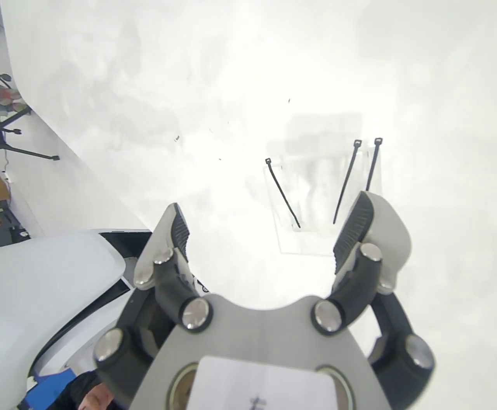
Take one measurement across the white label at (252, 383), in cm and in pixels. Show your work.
True size ≈ 3.8 cm
Edges: (193, 383), (333, 383)
Size in pixels = 333 - 193 = 140 px
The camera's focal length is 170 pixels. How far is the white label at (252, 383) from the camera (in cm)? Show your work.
Depth = focal length * true size / size in pixels = 170 * 3.8 / 140 = 4.6 cm
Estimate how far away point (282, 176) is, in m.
0.20
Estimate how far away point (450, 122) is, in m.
0.13
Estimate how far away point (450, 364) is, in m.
0.18
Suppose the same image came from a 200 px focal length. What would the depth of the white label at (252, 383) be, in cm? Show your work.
Depth = focal length * true size / size in pixels = 200 * 3.8 / 140 = 5.4 cm
